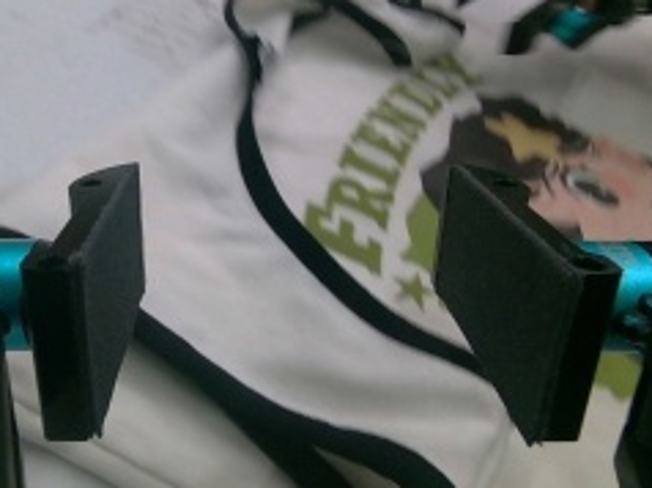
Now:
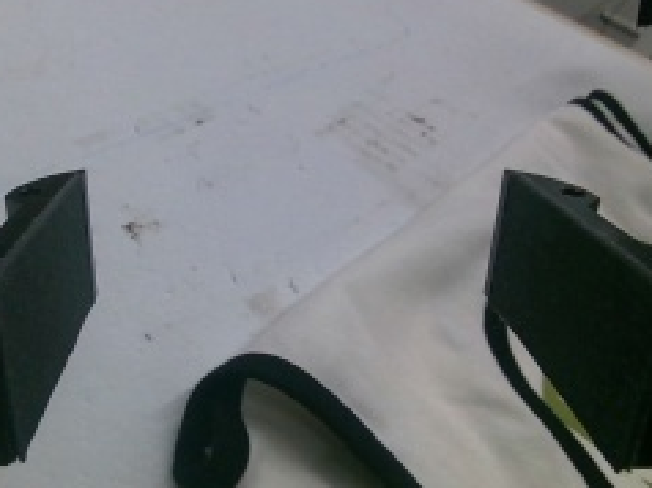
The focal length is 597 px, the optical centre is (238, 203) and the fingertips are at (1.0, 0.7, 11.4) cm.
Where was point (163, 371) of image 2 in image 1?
out of view
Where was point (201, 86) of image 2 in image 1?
out of view
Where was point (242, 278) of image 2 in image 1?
out of view
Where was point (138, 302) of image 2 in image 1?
out of view
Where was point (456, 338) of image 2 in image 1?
[210, 184]
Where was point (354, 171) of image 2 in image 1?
[126, 58]
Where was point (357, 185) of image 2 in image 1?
[127, 70]
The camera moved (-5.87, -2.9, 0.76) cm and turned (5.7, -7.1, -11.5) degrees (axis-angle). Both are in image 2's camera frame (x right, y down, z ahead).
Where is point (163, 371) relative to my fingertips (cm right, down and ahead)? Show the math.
Same point in image 1: out of view, so can't triangulate
Depth by eye ≈ 16.8 cm
Right of the camera = (x - centre x) · depth / focal length = (163 - 238) · 16.8 / 597 = -2.1 cm
Down from the camera = (y - centre y) · depth / focal length = (371 - 203) · 16.8 / 597 = 4.7 cm
Offset = (right, down, depth) - fingertips = (-2.1, 4.7, 16.8) - (1.0, 0.7, 11.4) = (-3.1, 4.0, 5.4) cm
Would closing now pinch that exact spot? no
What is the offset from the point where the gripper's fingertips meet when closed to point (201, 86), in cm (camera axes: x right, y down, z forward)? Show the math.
Same point in image 1: out of view, so can't triangulate
Depth by eye ≈ 28.8 cm
Right of the camera = (x - centre x) · depth / focal length = (201 - 238) · 28.8 / 597 = -1.8 cm
Down from the camera = (y - centre y) · depth / focal length = (86 - 203) · 28.8 / 597 = -5.6 cm
Offset = (right, down, depth) - fingertips = (-1.8, -5.6, 28.8) - (1.0, 0.7, 11.4) = (-2.8, -6.3, 17.4) cm
Would closing now pinch that exact spot? no
